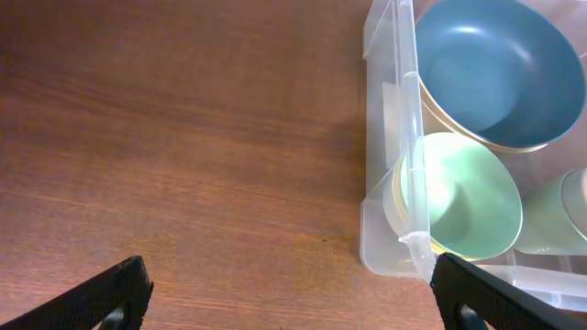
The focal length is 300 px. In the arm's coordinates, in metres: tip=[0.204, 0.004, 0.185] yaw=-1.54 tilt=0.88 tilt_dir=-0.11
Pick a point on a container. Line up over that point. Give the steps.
Container: pixel (548, 275)
Spot straight below the gripper: (256, 286)
Gap right in the picture ≈ 0.196 m
Gap up in the picture ≈ 0.006 m
Picture right, in the arm's axes = (cos(yaw), sin(yaw)) = (cos(-1.54), sin(-1.54)) = (0.031, -1.000)
Picture up, in the arm's axes = (-sin(yaw), cos(yaw)) = (1.000, 0.031)
Move = gap right · picture right + gap up · picture up = 0.196 · (0.031, -1.000) + 0.006 · (1.000, 0.031) = (0.012, -0.196) m
New position = tip + move = (0.204, 0.004) + (0.012, -0.196) = (0.216, -0.192) m
Distance to move = √(0.012² + (-0.196)²) = 0.196 m
Lined up before moving (within 0.02 m)? 0.196 ≥ 0.02, so no
